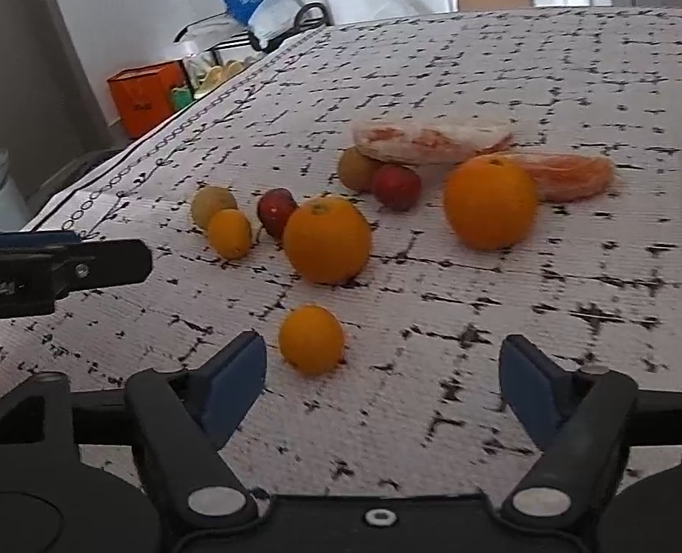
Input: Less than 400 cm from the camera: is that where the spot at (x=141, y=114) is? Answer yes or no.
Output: yes
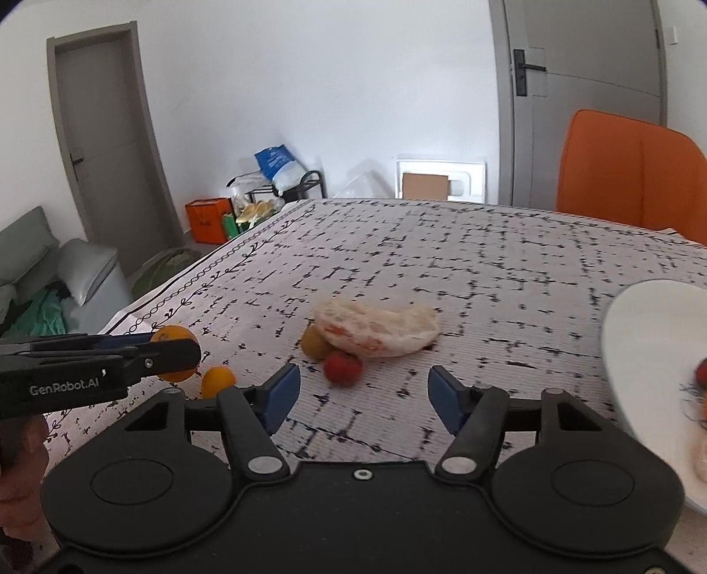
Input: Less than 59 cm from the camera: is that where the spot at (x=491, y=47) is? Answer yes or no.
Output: no
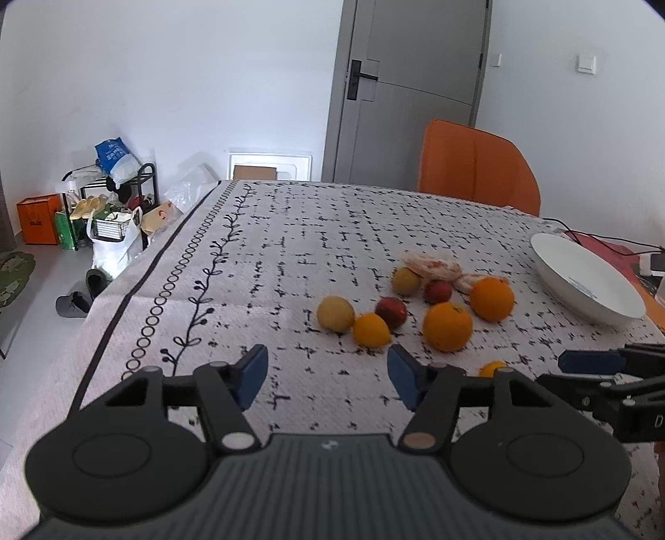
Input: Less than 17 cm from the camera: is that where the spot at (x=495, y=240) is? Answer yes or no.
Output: no
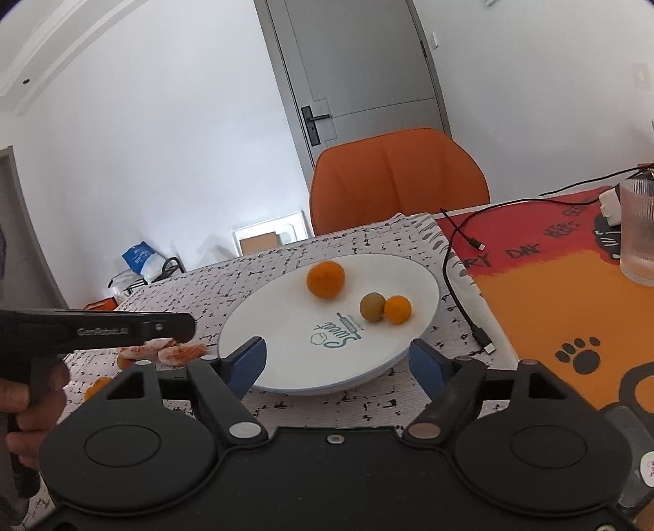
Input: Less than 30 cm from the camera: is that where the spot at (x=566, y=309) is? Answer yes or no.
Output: yes
